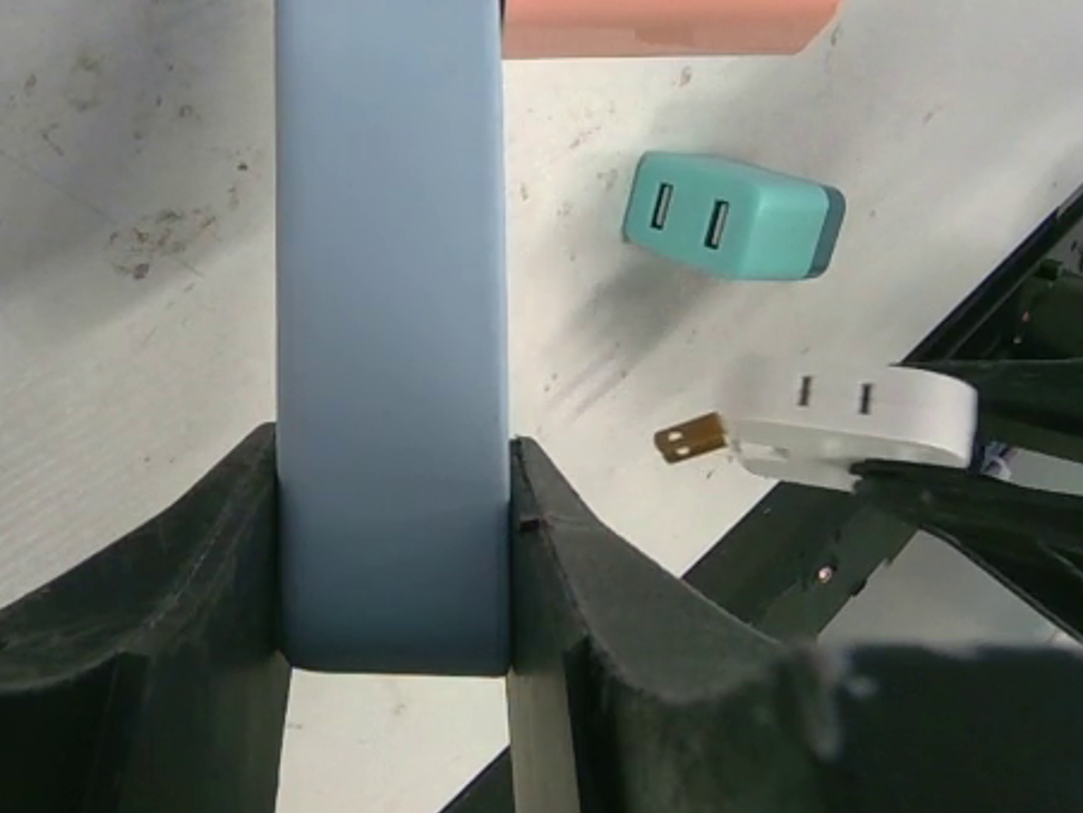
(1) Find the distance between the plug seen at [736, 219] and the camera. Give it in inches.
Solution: roughly 10.3 inches
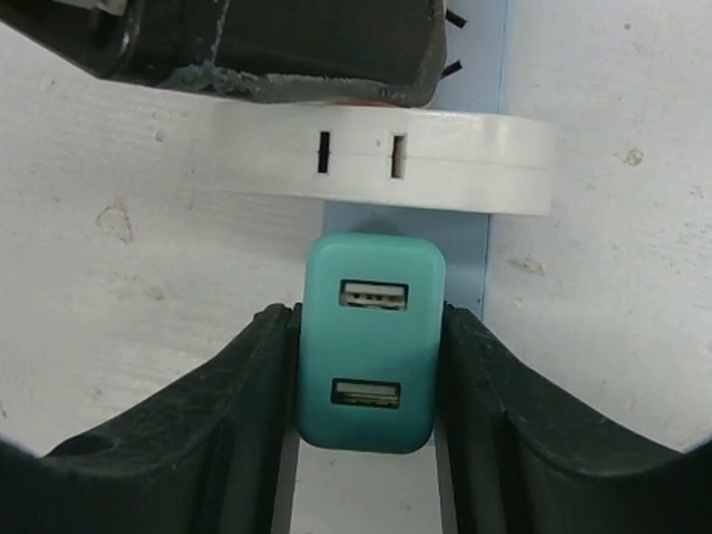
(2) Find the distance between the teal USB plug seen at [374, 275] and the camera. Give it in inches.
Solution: roughly 4.9 inches
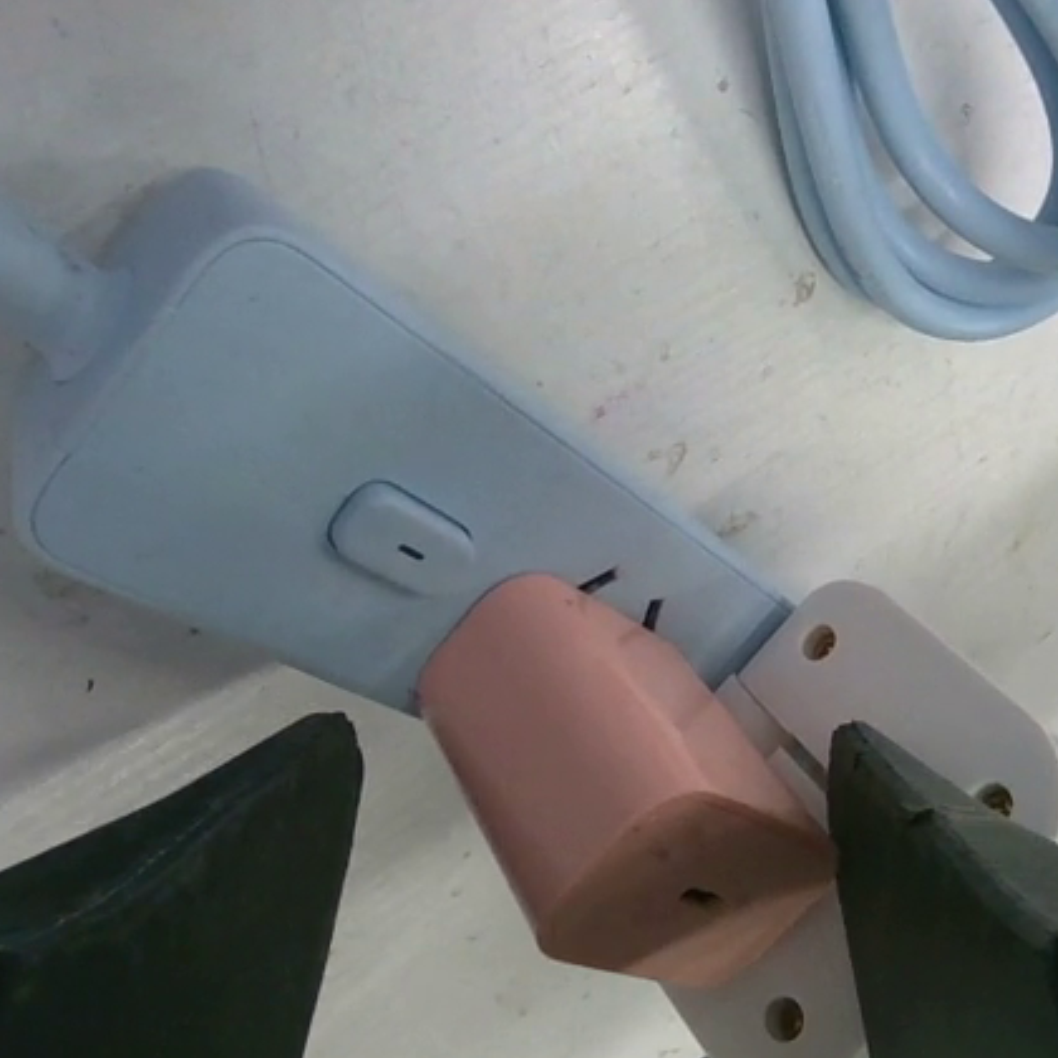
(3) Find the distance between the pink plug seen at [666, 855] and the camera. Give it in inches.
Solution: roughly 4.9 inches
